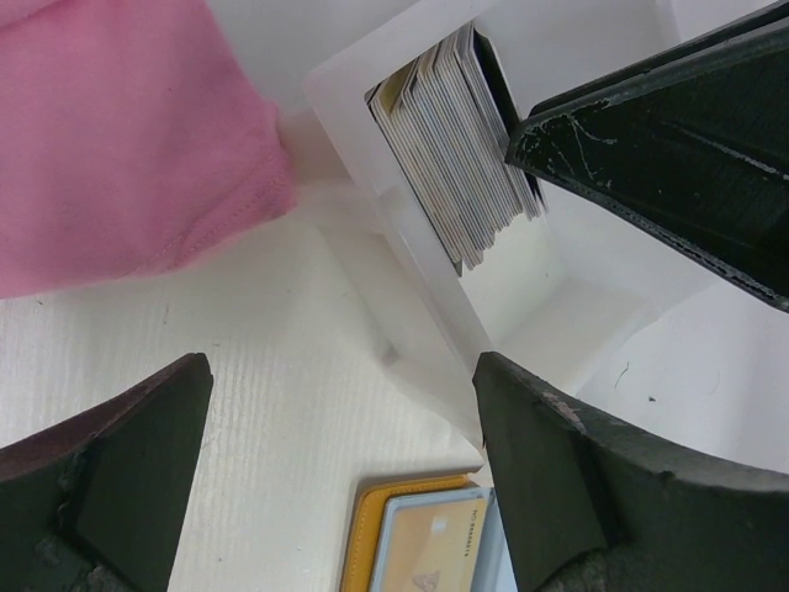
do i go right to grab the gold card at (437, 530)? Yes
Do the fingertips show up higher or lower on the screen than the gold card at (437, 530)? Higher
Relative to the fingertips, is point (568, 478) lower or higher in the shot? Lower
